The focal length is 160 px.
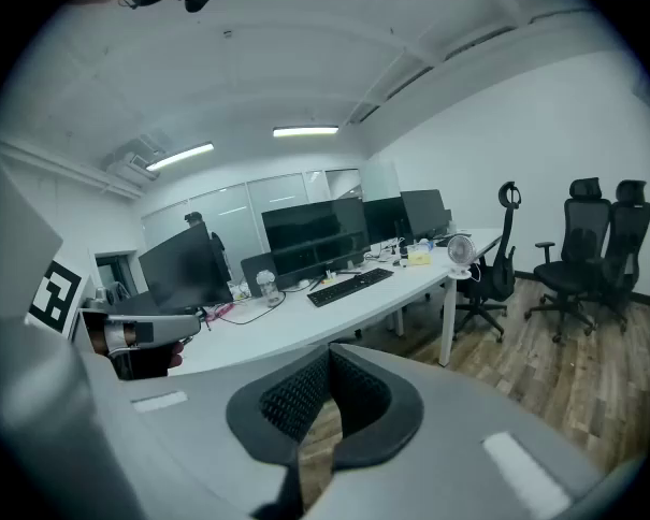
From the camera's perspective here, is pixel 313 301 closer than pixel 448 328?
Yes

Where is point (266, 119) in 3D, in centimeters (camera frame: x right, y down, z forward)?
(-124.1, -295.7, 271.6)

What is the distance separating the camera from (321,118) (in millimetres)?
2983

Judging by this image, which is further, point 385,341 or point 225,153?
point 225,153

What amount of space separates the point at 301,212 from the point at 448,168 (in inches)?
102.27

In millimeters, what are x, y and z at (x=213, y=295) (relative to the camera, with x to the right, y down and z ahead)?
(-511, 163, 654)

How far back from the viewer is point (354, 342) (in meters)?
1.389

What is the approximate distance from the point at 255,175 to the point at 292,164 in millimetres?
815

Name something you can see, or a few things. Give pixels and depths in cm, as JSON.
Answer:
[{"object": "keyboard", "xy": [349, 287], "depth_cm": 73.9}]

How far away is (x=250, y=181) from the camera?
115.20 inches

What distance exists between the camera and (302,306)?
0.705m

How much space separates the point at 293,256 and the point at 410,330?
49.49 inches

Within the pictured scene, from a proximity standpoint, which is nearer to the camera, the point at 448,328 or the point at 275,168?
the point at 448,328

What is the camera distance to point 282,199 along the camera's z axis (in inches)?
126.08

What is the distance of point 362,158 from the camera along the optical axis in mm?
3628

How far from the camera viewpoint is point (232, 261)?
9.855ft

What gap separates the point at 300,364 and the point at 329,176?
3994 millimetres

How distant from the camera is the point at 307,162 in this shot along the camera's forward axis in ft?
10.633
